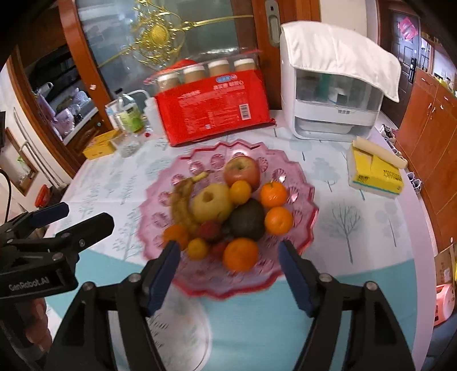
Express the location of the yellow tissue pack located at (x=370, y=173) relative to the camera as a 3D vector in millimetres, with the axes being x right, y down, z forward. (277, -45, 258)
What is the 3D position of the red apple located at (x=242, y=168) relative to the camera, given as x, y, z in millimetres with axes x right, y down, z forward? (20, -45, 275)
Using a camera-centered coordinate system with x right, y down, z forward, where is the dark avocado, in millimetres? (24, 31, 243)
